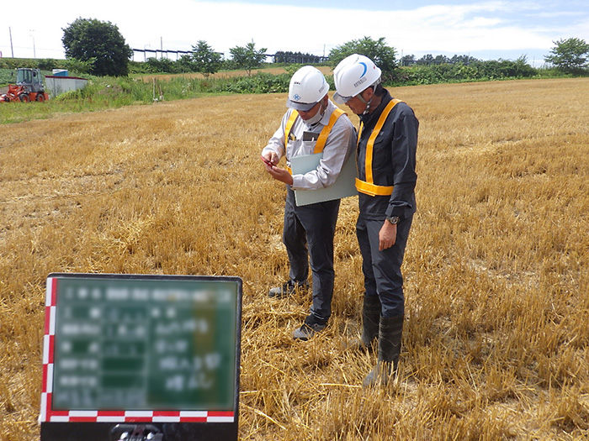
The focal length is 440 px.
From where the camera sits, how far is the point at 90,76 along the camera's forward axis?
43594 mm

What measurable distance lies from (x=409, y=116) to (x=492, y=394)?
1.91 m

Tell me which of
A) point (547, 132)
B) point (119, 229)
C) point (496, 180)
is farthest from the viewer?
point (547, 132)

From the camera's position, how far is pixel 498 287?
4133 mm

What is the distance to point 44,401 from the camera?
176cm

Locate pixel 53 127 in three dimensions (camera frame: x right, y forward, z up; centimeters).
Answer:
(-847, 1538, 328)

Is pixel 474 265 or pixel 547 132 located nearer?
pixel 474 265

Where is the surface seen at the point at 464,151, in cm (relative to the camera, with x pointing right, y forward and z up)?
(379, 979, 154)

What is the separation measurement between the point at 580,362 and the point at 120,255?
4.47 m

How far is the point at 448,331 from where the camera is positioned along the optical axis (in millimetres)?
3580

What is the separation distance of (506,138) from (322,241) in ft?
29.6

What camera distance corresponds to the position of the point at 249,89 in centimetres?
4241

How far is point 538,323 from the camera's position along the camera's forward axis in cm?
351

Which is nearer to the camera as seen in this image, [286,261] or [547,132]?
[286,261]

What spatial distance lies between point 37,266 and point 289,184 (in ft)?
10.3

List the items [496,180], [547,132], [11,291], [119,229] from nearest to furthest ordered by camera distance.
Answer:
[11,291]
[119,229]
[496,180]
[547,132]

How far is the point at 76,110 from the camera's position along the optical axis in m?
23.3

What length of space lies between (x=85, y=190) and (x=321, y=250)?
602 cm

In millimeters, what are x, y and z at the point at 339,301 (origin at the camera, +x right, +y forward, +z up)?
(415, 4039, -745)

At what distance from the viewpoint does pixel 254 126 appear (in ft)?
47.6

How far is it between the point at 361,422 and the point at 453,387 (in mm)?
764

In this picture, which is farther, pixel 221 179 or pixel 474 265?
pixel 221 179

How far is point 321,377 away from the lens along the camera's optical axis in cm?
315
